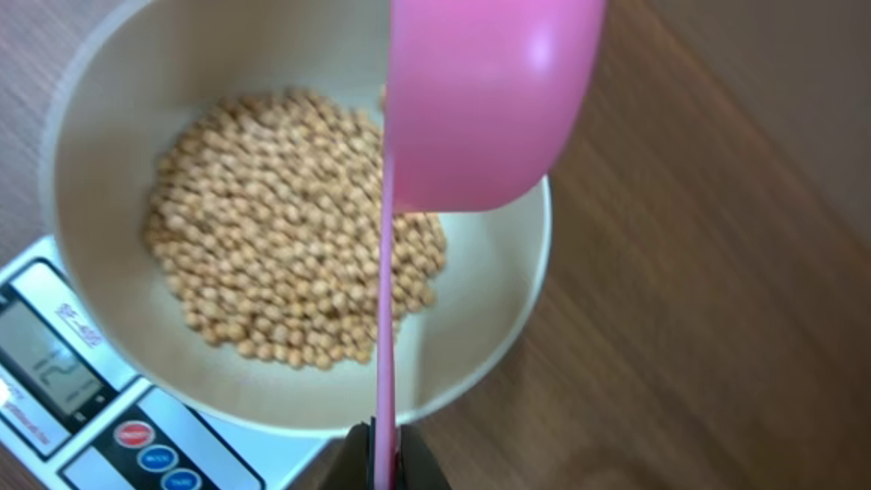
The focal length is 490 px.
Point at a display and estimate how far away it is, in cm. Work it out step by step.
Pixel: (54, 370)
Edges: (25, 375), (60, 340)
Size in the image = sqrt((60 - 25)^2 + (375 - 340)^2) = 49 px
Physical size: about 1.9 cm
Distance from the camera = focal length * physical size / size in the image = 490 * 1.9 / 49 = 19.0 cm
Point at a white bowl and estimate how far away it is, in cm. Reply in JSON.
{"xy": [174, 53], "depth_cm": 18.0}
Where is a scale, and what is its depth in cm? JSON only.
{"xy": [161, 472], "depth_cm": 20.6}
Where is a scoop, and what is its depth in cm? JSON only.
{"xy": [491, 59], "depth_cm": 9.5}
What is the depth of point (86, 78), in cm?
15.0
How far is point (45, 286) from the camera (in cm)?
20.6
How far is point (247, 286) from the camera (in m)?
0.196
